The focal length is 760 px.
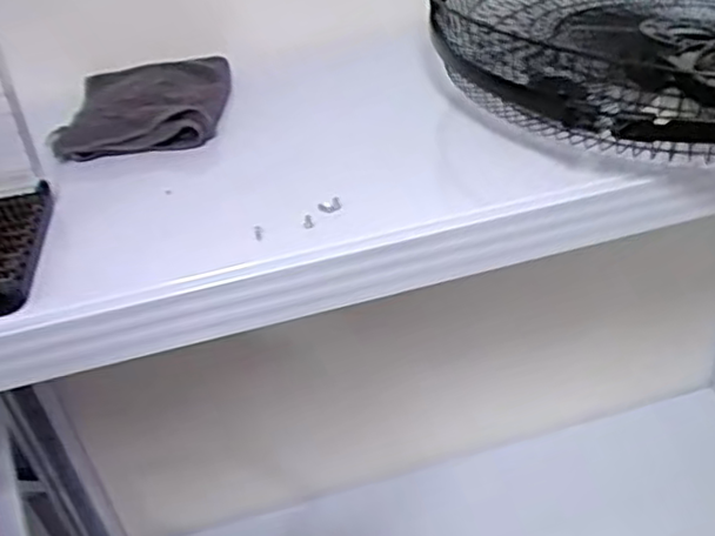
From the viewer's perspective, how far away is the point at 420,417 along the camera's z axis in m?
1.300

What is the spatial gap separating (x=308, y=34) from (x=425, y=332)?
0.506 metres

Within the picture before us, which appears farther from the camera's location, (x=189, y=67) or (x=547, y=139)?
(x=189, y=67)

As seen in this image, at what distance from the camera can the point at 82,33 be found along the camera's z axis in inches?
39.86

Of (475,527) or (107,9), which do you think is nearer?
(107,9)

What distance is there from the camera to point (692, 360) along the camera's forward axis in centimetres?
132.2

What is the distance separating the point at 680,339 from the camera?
127.9 centimetres

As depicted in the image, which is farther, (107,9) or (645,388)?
(645,388)

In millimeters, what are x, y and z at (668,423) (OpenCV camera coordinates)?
(537, 269, 1308)

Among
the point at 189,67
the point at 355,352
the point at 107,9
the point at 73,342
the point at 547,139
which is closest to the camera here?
the point at 73,342

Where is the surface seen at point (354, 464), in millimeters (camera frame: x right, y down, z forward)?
(-5, 341, 1311)

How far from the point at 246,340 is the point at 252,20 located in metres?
0.482

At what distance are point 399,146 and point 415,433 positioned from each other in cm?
62.3

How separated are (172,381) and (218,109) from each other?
58.4cm

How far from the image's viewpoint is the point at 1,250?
0.571 meters

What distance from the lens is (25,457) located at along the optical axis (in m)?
1.075

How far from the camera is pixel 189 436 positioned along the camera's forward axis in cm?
123.9

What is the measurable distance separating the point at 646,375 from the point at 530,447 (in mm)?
237

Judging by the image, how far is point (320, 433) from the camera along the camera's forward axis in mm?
1285

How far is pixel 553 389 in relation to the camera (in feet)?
4.278

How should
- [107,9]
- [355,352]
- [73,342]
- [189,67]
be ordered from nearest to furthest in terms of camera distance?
[73,342] < [189,67] < [107,9] < [355,352]

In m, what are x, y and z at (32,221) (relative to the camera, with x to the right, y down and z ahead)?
(-0.261, -0.037, 0.608)

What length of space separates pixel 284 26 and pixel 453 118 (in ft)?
0.916
